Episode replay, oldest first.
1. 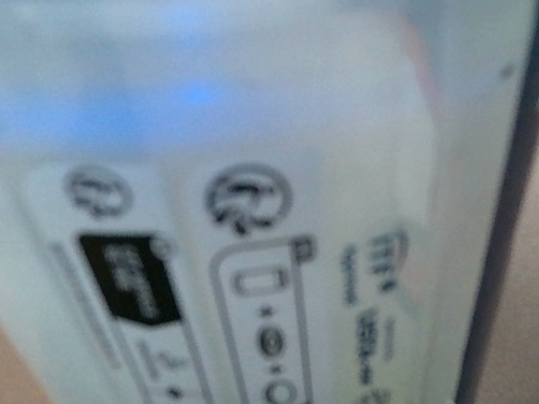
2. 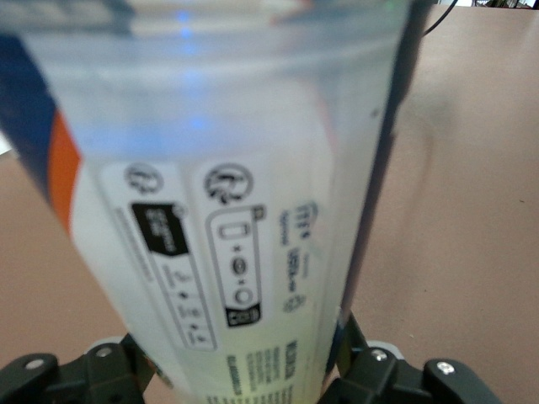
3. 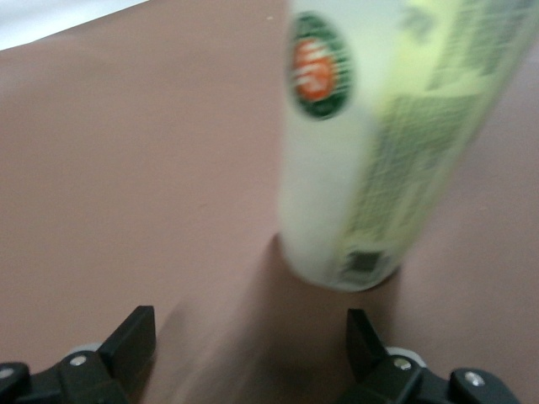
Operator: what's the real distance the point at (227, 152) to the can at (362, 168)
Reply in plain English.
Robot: Best guess: 15.5 cm.
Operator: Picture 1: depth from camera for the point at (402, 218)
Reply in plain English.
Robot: Roughly 6.2 cm from the viewpoint.
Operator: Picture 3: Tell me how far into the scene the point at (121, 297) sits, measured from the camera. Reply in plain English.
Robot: I'd estimate 16.6 cm.
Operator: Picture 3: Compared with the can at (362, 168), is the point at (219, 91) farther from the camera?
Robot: yes
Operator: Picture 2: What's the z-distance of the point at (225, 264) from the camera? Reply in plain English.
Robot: Roughly 7.0 cm.
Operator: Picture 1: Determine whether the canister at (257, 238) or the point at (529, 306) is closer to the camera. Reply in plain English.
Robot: The nearer one is the canister at (257, 238).
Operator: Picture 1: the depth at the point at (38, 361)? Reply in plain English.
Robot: Looks like 7.7 cm.
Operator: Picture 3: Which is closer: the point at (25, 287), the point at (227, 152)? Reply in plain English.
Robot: Looks like the point at (25, 287).
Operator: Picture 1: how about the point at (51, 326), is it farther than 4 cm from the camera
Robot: yes
